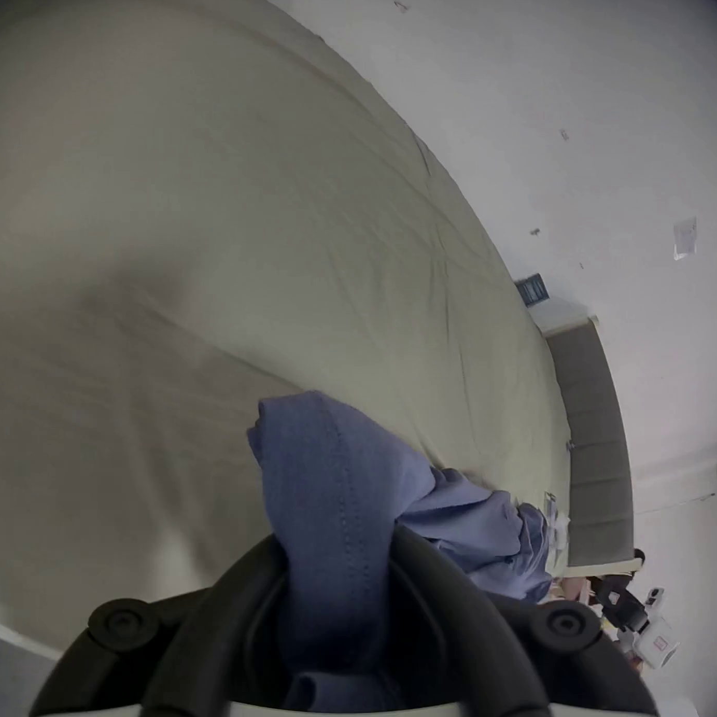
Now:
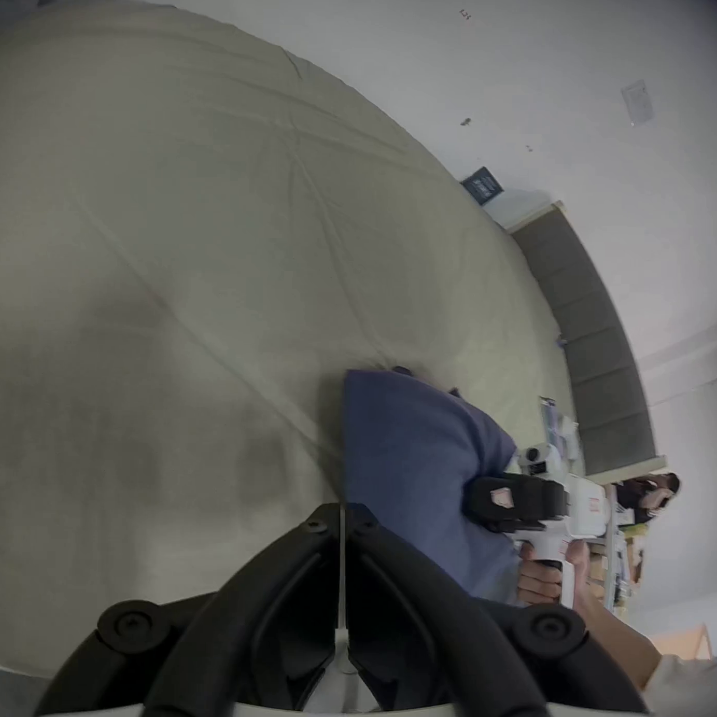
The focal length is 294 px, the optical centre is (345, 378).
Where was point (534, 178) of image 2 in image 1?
[577, 292]
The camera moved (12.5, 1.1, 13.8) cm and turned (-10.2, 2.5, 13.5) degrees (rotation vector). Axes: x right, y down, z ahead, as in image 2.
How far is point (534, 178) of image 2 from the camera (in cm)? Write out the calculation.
In image 1: (577, 292)
Lens distortion: too large to triangulate
Estimated depth ≈ 97.3 cm
